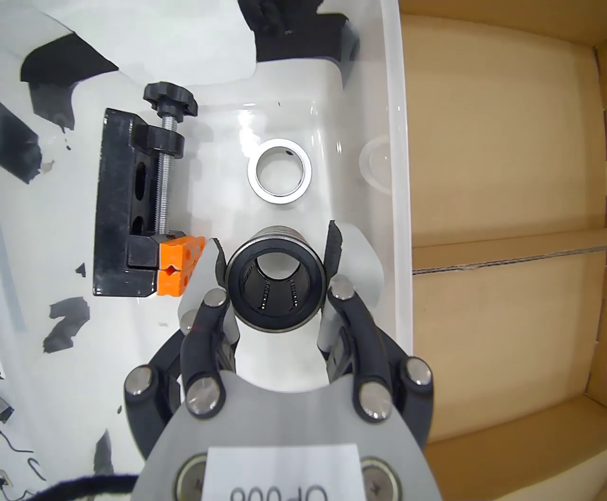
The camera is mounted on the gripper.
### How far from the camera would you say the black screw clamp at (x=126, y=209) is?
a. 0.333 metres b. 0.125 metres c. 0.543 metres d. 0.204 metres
b.

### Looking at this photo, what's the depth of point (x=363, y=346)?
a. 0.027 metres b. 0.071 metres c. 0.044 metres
b.

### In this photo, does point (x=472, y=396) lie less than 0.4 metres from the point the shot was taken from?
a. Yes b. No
a.

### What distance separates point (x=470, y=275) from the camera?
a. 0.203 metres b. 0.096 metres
a.

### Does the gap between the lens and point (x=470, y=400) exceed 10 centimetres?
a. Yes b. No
a.

